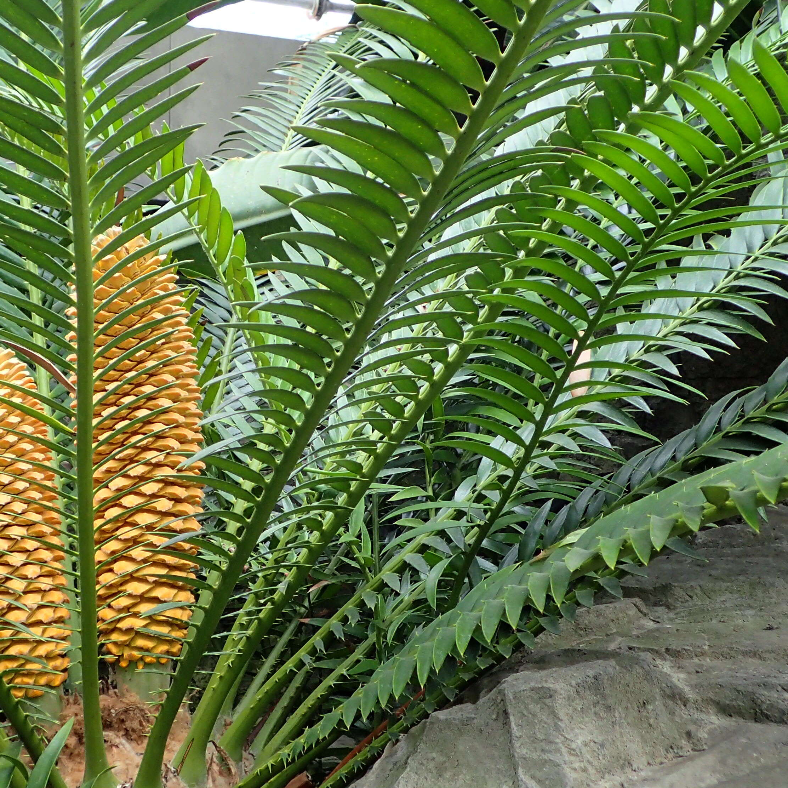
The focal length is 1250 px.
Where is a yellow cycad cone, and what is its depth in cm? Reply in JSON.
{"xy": [143, 453], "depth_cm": 126.5}
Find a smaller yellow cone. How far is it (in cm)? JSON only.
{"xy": [12, 508], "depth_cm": 124.0}
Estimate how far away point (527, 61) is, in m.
0.909
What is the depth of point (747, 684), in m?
1.080
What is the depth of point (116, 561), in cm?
126.9
